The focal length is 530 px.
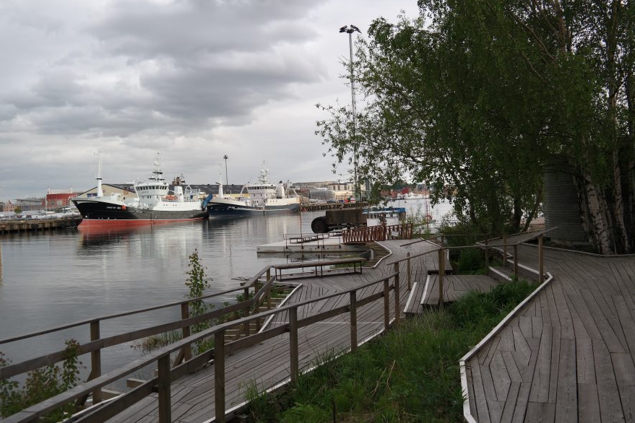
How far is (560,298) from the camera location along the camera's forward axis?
333 inches

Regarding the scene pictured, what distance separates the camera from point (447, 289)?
436 inches

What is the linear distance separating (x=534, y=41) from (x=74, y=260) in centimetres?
3326

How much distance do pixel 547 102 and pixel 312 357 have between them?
8.28 metres

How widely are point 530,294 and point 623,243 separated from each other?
622 cm

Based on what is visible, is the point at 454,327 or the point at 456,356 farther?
the point at 454,327

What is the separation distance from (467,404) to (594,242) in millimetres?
11658

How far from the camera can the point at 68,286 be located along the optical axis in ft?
79.7

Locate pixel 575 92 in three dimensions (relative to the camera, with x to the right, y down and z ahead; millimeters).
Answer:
(5040, -2325, 10635)

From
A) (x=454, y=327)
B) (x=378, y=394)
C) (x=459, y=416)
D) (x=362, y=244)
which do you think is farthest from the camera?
(x=362, y=244)

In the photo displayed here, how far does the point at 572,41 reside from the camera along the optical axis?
13.6 meters

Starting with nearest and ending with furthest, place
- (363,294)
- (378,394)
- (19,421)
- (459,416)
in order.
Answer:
1. (19,421)
2. (459,416)
3. (378,394)
4. (363,294)

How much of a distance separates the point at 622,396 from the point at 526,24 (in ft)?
34.7

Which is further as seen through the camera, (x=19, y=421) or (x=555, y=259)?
(x=555, y=259)

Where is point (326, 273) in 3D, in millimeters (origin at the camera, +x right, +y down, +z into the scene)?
(278, 1866, 16166)

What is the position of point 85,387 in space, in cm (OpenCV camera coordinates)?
(-127, 96, 289)

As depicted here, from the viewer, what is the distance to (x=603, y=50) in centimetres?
1270

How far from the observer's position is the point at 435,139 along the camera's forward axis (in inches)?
597

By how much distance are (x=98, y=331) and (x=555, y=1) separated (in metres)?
12.2

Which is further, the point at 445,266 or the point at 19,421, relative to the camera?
the point at 445,266

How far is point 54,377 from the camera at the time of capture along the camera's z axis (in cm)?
712

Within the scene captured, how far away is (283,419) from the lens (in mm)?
4534

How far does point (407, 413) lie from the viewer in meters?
4.37
